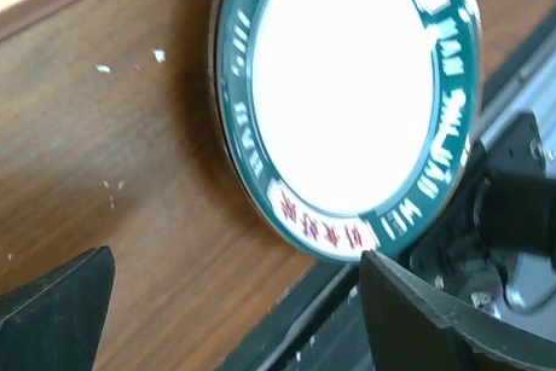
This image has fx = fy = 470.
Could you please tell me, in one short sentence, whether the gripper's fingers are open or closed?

The gripper's fingers are open.

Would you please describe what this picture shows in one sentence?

A round white plate with a green, lettered rim sits on a brown wood-grain surface strewn with a few small white flecks, with dark gripper fingers at the bottom and black equipment on the right.

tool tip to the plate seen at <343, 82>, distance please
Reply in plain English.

The plate seen at <343, 82> is located 14.7 centimetres from the end effector's fingertips.

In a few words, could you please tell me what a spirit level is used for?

Checking that surfaces are level

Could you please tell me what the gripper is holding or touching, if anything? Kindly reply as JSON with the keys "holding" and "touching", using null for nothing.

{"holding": null, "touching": null}

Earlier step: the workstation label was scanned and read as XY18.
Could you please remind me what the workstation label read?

It read XY18.

